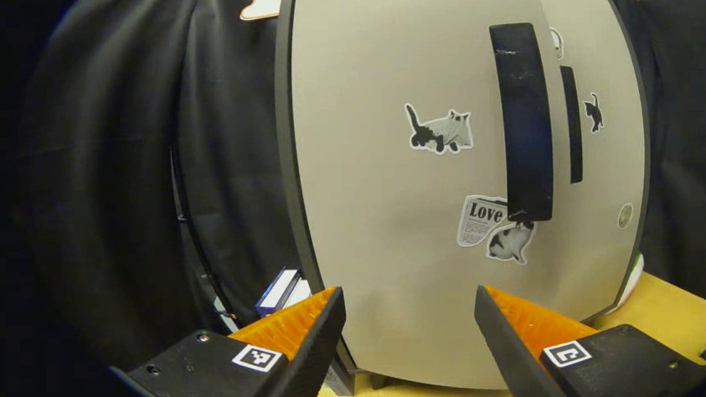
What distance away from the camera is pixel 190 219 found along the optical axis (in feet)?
1.967

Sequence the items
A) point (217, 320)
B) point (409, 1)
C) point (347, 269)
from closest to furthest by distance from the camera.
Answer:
point (409, 1) < point (347, 269) < point (217, 320)

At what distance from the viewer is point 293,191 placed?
0.259 meters

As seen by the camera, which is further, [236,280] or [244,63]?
[236,280]

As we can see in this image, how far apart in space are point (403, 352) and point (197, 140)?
0.661 metres

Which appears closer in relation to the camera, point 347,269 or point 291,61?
point 291,61

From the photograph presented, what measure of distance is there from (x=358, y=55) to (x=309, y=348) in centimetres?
24.3

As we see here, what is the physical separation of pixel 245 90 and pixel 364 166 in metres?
0.530

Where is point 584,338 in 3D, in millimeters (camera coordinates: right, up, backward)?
(75, -60, -54)

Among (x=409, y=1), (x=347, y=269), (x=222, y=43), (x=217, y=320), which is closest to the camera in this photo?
(x=409, y=1)

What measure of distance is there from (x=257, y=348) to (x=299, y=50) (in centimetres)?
26.1

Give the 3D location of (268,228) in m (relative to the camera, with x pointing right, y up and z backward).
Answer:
(-0.224, -0.090, -0.678)

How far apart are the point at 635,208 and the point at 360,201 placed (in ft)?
1.324

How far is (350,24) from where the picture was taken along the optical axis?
0.201 metres

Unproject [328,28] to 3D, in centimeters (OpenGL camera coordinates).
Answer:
(-3.3, 18.0, -20.6)

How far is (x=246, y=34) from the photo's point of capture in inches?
21.42

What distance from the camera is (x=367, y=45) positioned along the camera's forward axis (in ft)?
0.670

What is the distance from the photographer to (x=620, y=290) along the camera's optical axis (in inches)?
10.58

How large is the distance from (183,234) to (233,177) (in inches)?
8.74

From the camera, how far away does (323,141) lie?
23.8cm

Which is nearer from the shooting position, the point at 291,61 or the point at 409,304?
the point at 291,61

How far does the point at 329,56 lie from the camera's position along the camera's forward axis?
215 mm

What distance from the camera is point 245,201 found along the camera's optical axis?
65.7 cm
